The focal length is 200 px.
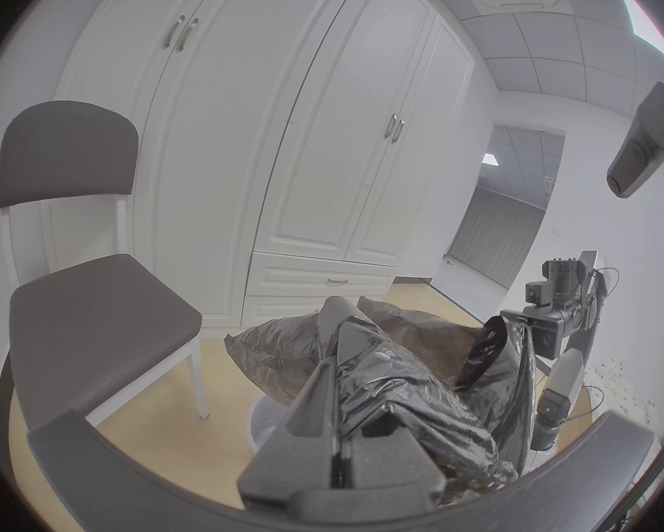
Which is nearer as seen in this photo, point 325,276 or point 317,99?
point 317,99

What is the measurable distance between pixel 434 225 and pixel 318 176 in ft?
5.86

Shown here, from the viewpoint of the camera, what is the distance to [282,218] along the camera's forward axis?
66.3 centimetres

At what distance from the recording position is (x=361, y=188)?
0.75m

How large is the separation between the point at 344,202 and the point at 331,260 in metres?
0.25

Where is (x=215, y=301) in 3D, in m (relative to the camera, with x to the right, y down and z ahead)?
(-0.446, 0.136, 0.685)

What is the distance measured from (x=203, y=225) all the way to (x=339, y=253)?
21.38 inches

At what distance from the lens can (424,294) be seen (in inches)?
84.94

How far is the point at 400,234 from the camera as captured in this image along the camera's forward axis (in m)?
0.99

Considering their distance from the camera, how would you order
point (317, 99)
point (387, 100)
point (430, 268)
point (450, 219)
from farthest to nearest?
point (430, 268), point (450, 219), point (387, 100), point (317, 99)

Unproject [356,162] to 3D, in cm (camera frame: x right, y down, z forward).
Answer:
(9.2, -39.1, 68.1)

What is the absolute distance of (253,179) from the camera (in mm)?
552

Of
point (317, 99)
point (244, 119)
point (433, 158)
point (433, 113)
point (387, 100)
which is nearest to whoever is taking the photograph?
point (244, 119)

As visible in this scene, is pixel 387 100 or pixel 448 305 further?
pixel 448 305

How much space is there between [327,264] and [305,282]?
121mm

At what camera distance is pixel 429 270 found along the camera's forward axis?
7.894ft

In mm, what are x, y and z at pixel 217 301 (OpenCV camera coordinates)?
(-439, 137, 691)

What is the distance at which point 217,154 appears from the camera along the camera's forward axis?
46.7 cm

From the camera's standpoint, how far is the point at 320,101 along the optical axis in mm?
511

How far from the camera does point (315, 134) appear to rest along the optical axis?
1.847ft

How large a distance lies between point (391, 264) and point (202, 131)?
3.355 ft

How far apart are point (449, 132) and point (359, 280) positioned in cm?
91.5

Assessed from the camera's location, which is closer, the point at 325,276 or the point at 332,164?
the point at 332,164
